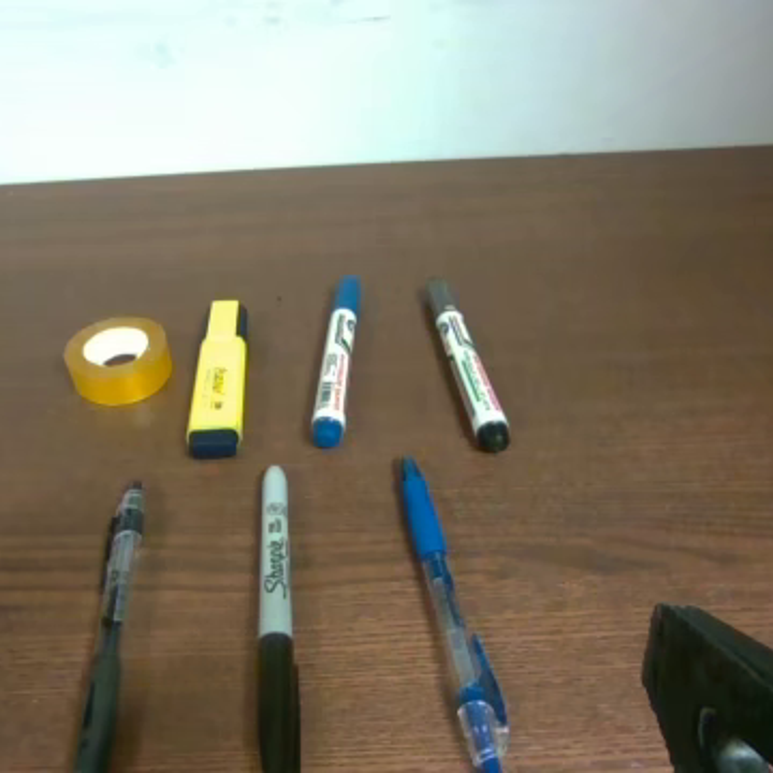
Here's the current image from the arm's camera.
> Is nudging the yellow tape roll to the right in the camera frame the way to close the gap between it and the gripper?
Yes
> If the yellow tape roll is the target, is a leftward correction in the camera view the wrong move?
No
